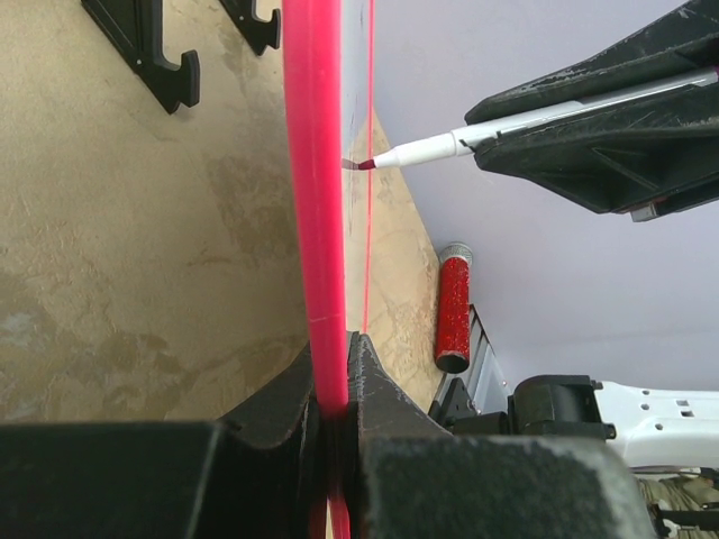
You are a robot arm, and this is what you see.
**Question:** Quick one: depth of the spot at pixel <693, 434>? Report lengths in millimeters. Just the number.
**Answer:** 345

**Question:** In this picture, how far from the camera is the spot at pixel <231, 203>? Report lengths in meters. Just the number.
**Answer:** 0.297

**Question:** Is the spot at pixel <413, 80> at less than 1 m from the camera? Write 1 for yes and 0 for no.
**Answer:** 1

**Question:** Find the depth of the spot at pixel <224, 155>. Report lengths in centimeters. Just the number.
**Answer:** 30.6

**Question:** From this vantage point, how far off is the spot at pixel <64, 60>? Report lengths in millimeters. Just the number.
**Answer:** 222

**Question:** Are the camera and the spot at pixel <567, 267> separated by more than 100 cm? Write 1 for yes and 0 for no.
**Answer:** 0

